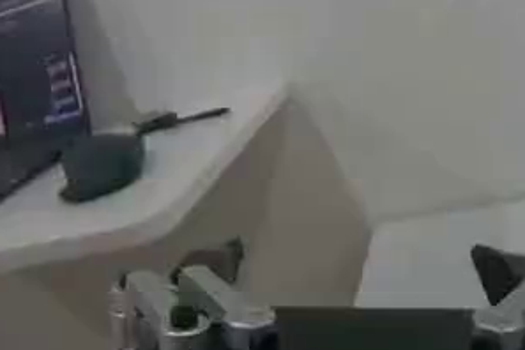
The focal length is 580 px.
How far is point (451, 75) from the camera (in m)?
0.661
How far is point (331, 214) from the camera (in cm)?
74.8
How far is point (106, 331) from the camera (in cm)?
89.1
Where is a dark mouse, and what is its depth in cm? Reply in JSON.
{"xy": [105, 161], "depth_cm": 46.0}
